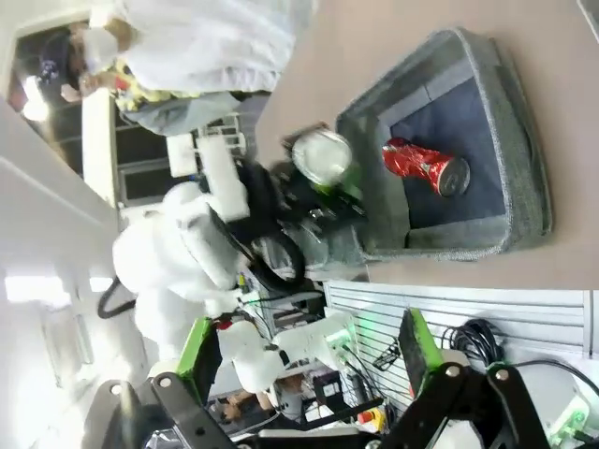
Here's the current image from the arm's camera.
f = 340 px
* **far object the basket located at (524, 140) vs the crushed red can located at (423, 165):** The crushed red can.
* **far object the surface at (31, 344) vs the surface at (436, 265):** The surface at (31, 344).
* **far object the surface at (260, 306) vs the surface at (330, 90):** The surface at (260, 306).
